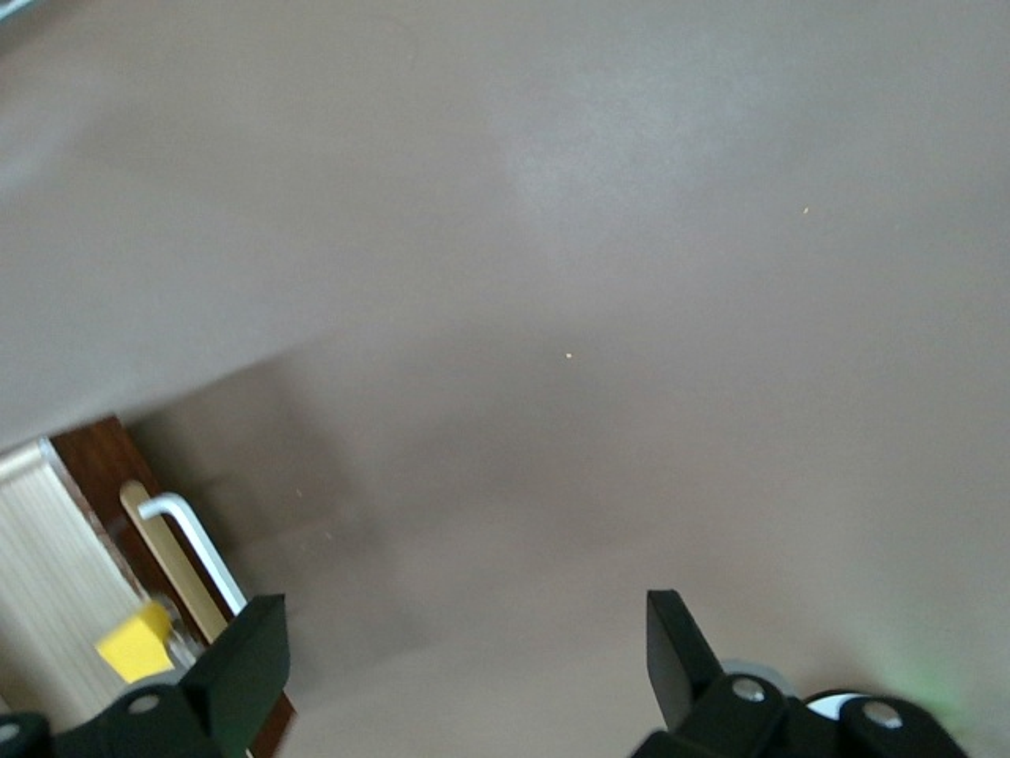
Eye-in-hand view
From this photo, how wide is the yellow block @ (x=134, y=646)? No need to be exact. The estimated width of the yellow block @ (x=134, y=646) is 6 centimeters.
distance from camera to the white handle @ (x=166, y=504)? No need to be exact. The camera is separated from the white handle @ (x=166, y=504) by 48 centimeters.
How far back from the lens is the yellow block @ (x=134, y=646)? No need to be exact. The yellow block @ (x=134, y=646) lies at roughly 48 centimeters from the camera.
